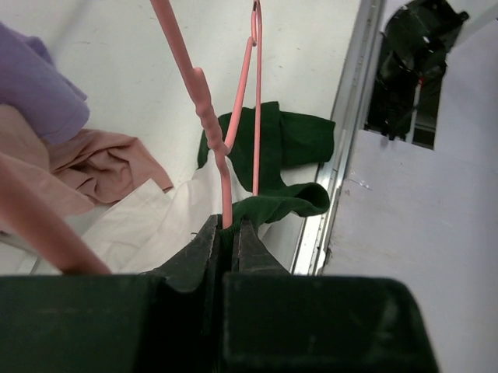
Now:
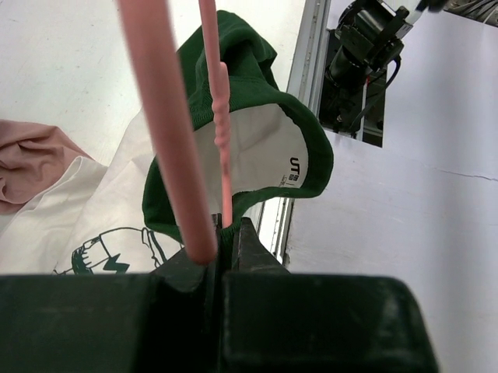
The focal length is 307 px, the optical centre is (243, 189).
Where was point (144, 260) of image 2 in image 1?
hidden
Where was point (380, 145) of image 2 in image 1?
[431, 148]
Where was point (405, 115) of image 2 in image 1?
[462, 116]
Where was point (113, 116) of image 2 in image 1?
[180, 122]
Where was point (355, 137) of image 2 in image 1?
[404, 139]
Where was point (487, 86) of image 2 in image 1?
out of view
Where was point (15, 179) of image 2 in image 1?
[103, 178]
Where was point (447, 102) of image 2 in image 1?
out of view
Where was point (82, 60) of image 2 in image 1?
[156, 73]
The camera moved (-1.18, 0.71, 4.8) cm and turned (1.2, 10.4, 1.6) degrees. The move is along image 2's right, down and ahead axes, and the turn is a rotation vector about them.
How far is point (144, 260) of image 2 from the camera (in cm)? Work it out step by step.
Match in image 1: hidden, so can't triangulate
Depth ≈ 32.1 cm
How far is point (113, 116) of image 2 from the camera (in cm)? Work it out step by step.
Match in image 1: (180, 122)
Lens distortion: small
With the camera's turn undone = (180, 122) rotated by (-1.2, -10.4, -1.6) degrees = (118, 128)
Shift in y = 128 - 116 = 12 px
Pixels from centre = 128 - 189 = -61 px
Depth = (focal length * move down - pixels from centre * move ahead) / shift = (307 * 0.71 - (-61) * 4.8) / 12 = (217.97 - (-292.8)) / 12 = 510.77 / 12 = 42.6 cm
